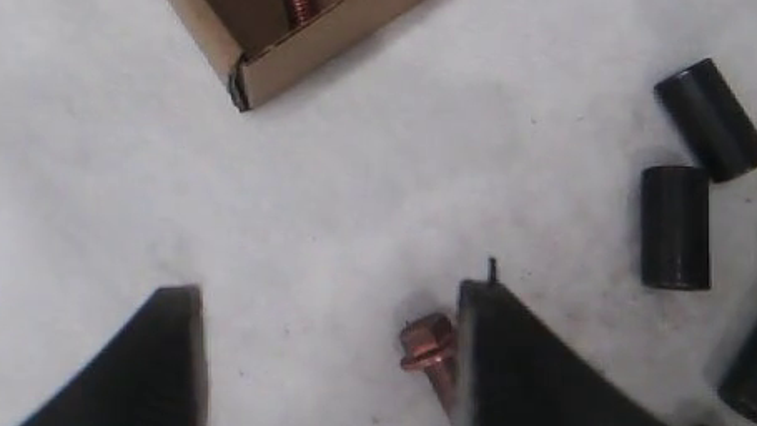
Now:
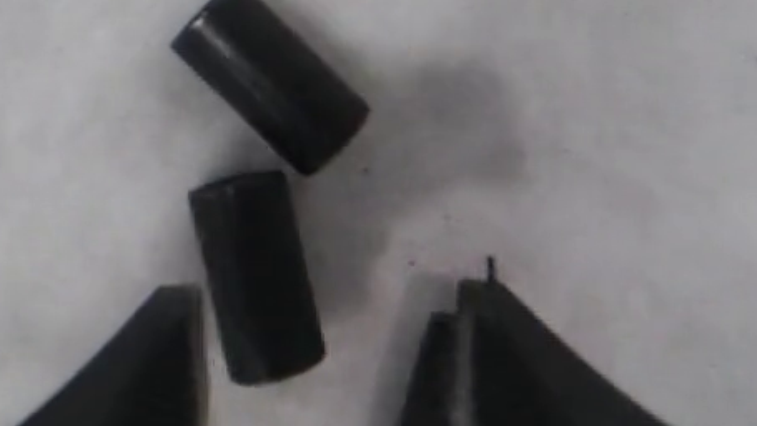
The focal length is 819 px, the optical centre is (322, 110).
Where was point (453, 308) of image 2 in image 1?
out of view
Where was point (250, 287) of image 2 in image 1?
[681, 231]
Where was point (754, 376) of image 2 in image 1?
out of view
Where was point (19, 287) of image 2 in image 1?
[524, 195]
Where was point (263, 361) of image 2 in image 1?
[678, 278]
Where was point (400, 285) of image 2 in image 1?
[756, 282]
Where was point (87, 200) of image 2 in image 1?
[575, 160]
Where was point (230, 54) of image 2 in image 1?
[700, 95]
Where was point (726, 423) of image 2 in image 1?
out of view
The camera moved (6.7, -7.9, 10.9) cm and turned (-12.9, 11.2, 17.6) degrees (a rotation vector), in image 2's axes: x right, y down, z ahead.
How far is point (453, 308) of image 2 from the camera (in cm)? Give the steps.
Same point in image 1: out of view, so can't triangulate
Estimated depth ≈ 17.5 cm
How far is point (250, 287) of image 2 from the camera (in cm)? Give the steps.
Same point in image 1: (681, 231)
Lens distortion: small
With the camera's turn undone = (681, 231) rotated by (12.9, -11.2, -17.6) degrees = (497, -38)
Shift in y = -38 - 287 = -325 px
Pixels from centre = -38 - 110 = -148 px
Depth = (focal length * move down - pixels from centre * move ahead) / shift = (819 * (-7.9) - (-148) * 10.9) / (-325) = (-6470.1 - (-1613.2)) / (-325) = -4856.9 / (-325) = 14.9 cm
